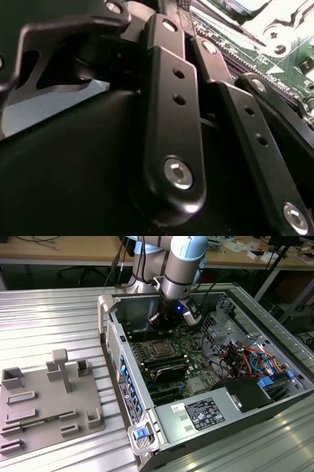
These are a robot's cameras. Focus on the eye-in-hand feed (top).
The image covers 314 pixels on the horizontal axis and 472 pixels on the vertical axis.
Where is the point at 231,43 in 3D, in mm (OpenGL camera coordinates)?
(35, 36, -172)

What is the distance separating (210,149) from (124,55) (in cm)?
4.2

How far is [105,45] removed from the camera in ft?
0.366

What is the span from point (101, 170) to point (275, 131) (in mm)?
66

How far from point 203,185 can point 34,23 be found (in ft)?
0.187

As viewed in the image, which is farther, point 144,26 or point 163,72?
point 144,26

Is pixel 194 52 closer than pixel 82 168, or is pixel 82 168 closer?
pixel 82 168

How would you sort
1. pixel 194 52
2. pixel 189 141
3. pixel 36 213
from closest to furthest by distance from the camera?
pixel 36 213 < pixel 189 141 < pixel 194 52

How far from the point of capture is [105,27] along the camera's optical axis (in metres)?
0.109

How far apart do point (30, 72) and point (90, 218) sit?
0.051 m

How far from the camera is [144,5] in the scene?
5.52 inches

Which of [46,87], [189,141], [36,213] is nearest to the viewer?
[36,213]

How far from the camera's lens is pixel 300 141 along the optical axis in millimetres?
113

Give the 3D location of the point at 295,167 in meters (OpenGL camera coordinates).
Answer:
(0.042, -0.015, -0.113)

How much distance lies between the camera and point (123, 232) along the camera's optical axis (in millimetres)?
65

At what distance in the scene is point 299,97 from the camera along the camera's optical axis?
0.641 ft

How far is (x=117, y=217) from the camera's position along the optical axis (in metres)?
0.067

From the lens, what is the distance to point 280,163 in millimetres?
92

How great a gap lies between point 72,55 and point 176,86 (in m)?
0.038

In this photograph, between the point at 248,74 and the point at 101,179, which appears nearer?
the point at 101,179

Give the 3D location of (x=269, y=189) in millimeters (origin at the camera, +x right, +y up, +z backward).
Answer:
(24, -15, -82)

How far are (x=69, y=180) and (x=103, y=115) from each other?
22 mm

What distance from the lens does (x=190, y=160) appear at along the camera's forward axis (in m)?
0.076
